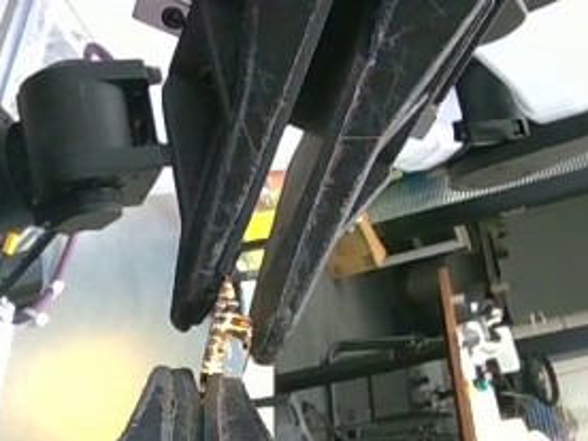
The spot at pixel <182, 9> is how far from the camera? A rough figure will do. Reply in plain English. Approximately 8 inches.
Compute the depth of the spot at pixel <101, 350> in camera coordinates. A rough figure will do. Reply in plain English. 25 inches from the camera.
How do the spot at pixel <290, 45> and the spot at pixel <282, 365> compare, which is closer to the camera? Reply in plain English. Looks like the spot at pixel <290, 45>.
What's the depth of the spot at pixel <271, 412> in this frame? A rough figure will do. Reply in plain English. I'd say 33 inches.
Assess if the spot at pixel <435, 9> is at a larger distance from the camera than the spot at pixel <77, 197>. no
